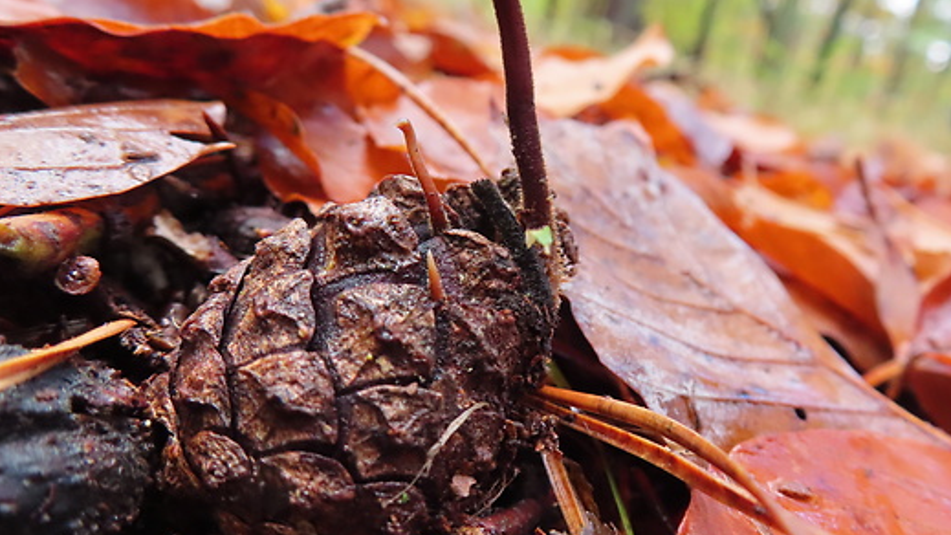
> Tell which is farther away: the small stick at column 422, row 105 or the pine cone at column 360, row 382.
The small stick, I'd say.
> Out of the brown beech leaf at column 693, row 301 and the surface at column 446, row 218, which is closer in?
The surface at column 446, row 218 is the nearer one.
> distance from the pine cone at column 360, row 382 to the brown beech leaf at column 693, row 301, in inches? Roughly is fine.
Straight line: 2 inches.
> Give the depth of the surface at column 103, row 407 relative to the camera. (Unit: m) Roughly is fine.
0.07 meters or so.
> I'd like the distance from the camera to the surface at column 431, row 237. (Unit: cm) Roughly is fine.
About 8 centimeters from the camera.
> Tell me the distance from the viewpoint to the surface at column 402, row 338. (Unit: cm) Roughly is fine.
That's 7 centimeters.
